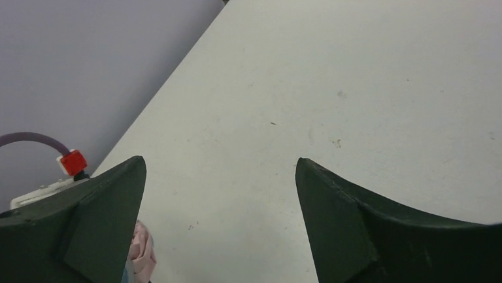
**Question:** fingertips to the pink fabric located at [140, 252] under 60mm?
A: Yes
B: No
**Answer:** B

